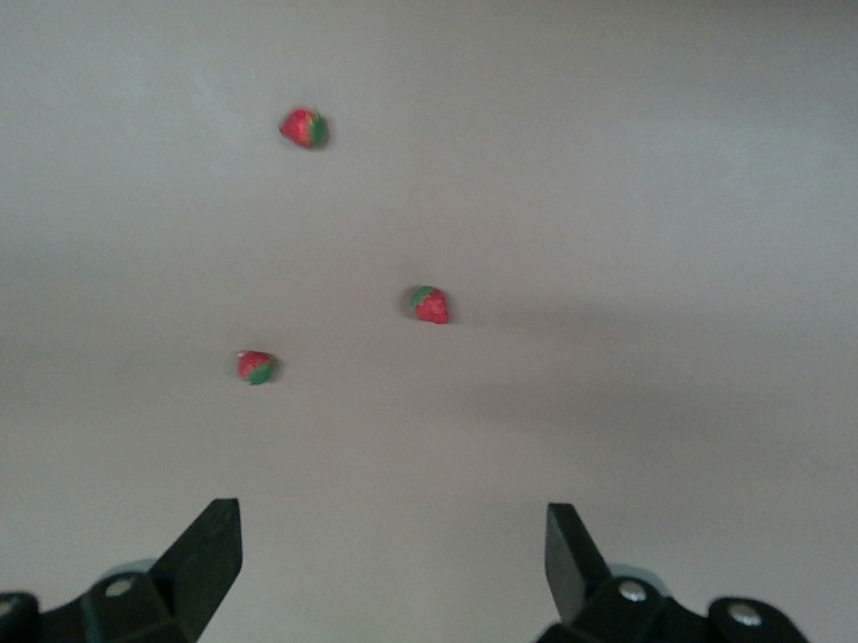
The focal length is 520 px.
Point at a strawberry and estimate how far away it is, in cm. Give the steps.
Position in the image: (426, 302)
Edge pixels: (412, 304), (447, 304)
Size in the image = 447 − 412 = 35 px
Actual size ≈ 3.2 cm
Distance from the camera = focal length × actual size ÷ size in the image = 520 × 3.2 ÷ 35 = 47.5 cm
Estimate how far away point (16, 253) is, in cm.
47.0
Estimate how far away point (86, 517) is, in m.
0.542
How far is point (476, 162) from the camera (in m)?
0.466
